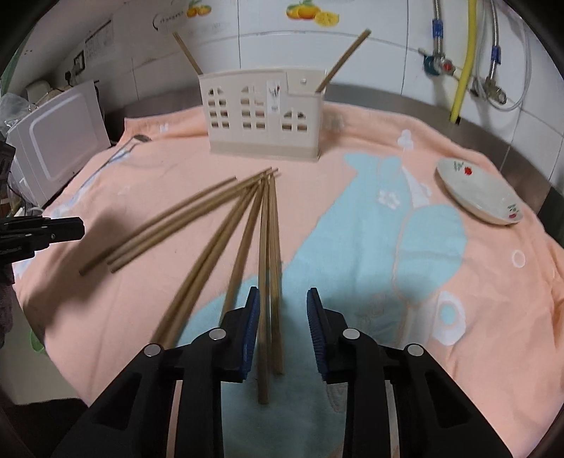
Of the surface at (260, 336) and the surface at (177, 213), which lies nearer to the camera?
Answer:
The surface at (260, 336)
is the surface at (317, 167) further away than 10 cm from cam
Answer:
Yep
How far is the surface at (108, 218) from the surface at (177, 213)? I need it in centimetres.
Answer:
About 12.2 cm
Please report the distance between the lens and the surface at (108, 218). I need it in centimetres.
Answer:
About 23.6 cm
